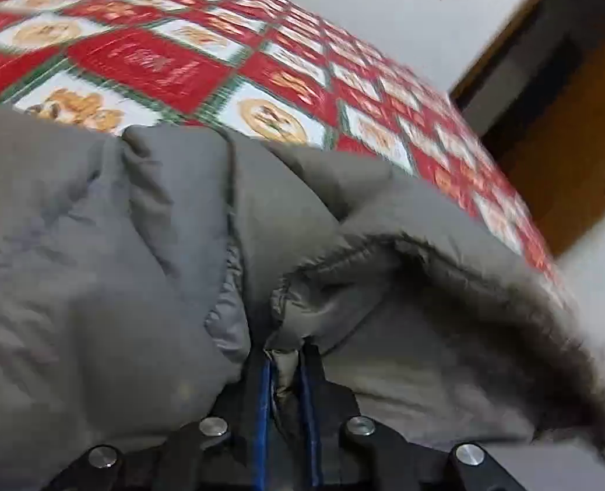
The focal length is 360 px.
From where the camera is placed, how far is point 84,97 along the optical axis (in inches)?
6.10

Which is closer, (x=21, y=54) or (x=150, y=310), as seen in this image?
(x=150, y=310)

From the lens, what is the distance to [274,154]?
15.1cm

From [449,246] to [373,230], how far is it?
2.6 centimetres

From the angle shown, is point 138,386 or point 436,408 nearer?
point 138,386

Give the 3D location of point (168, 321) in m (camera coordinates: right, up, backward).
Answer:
(-0.034, -0.019, -0.084)

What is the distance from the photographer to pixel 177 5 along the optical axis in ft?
1.156

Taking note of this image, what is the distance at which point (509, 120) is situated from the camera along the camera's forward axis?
10.617ft

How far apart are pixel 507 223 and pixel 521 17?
6.476 feet

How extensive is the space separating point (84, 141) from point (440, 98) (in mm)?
989

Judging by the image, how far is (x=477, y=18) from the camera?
5.101ft

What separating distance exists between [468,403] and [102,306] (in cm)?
13.2

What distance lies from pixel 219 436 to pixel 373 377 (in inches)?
2.58

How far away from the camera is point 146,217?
9.9 centimetres

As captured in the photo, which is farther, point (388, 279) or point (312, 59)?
point (312, 59)

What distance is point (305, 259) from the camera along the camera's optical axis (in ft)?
0.366

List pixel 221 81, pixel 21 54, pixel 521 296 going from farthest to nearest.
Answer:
pixel 221 81, pixel 21 54, pixel 521 296

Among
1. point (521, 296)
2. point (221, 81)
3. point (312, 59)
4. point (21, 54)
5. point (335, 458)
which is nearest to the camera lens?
point (335, 458)

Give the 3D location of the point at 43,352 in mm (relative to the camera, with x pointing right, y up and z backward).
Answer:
(-60, -24, -65)

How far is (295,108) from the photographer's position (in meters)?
0.278

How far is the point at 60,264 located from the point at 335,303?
81 mm

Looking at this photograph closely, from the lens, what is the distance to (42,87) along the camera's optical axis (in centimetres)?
14.3

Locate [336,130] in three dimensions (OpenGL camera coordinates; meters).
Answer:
(0.030, 0.098, -0.295)
